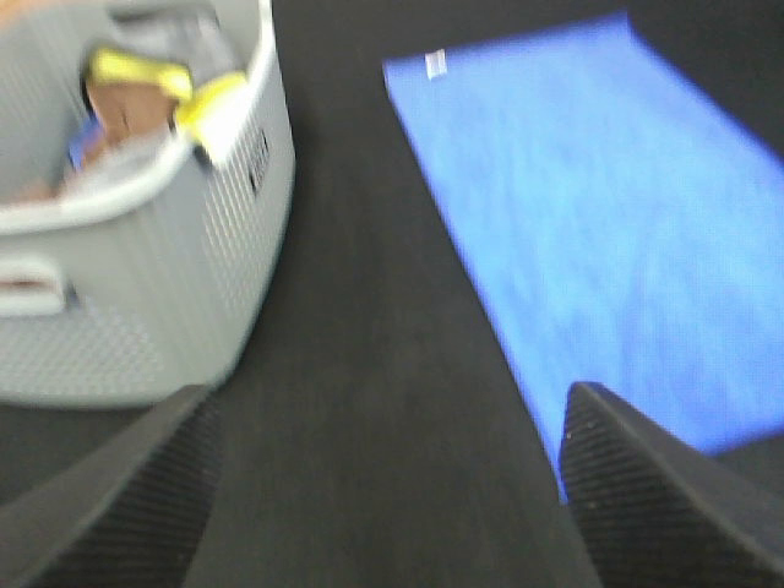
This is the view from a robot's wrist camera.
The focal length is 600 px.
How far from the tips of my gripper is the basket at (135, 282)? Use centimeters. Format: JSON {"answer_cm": 28.5}
